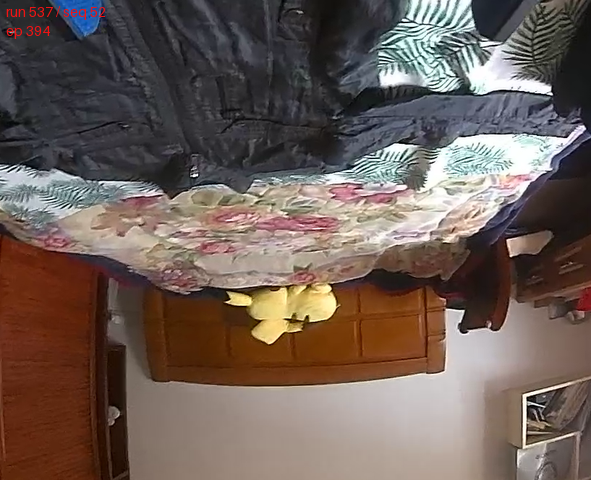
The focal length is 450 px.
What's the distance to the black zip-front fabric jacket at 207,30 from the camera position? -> About 40 cm
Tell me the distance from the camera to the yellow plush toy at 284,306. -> About 197 cm
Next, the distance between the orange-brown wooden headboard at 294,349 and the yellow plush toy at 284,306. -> About 29 cm
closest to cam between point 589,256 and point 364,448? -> Point 589,256
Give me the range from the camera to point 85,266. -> About 179 cm
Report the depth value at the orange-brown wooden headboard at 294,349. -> About 213 cm
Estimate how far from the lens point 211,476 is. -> About 209 cm
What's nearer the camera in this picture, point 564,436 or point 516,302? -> Point 564,436
